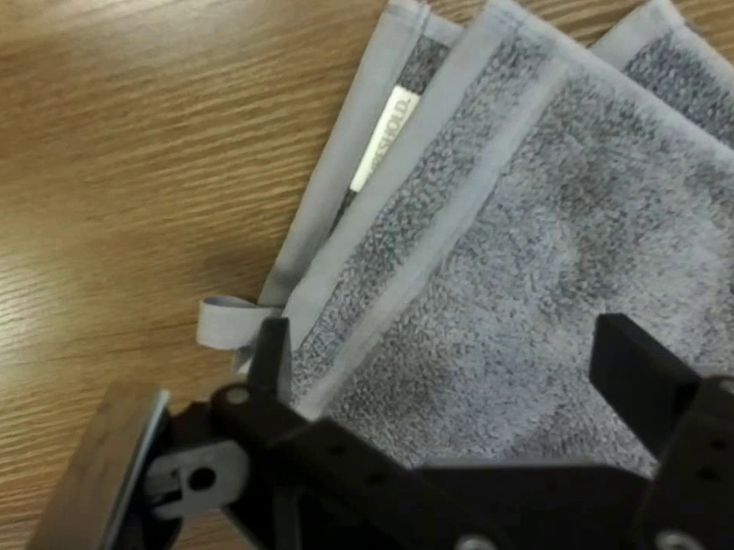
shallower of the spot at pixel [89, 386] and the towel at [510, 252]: towel at [510, 252]
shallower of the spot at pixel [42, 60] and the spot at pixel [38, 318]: spot at pixel [42, 60]
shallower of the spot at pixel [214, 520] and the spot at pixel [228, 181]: spot at pixel [228, 181]
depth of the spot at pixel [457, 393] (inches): 9
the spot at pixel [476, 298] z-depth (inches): 9
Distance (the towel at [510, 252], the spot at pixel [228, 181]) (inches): 4
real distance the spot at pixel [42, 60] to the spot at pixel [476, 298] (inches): 7
